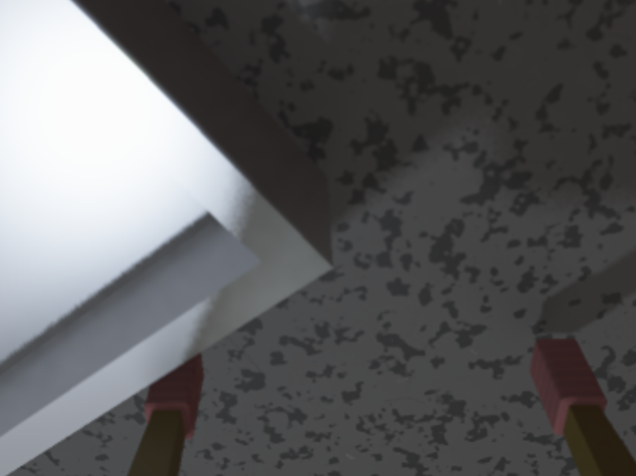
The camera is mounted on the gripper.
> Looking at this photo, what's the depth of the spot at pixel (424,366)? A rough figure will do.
15 centimetres
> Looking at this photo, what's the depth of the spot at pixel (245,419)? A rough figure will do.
16 centimetres
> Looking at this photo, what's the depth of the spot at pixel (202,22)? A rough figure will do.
11 centimetres
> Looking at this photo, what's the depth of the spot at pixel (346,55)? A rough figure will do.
11 centimetres
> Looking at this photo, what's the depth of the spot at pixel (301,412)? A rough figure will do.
16 centimetres
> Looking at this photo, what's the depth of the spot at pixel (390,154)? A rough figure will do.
12 centimetres
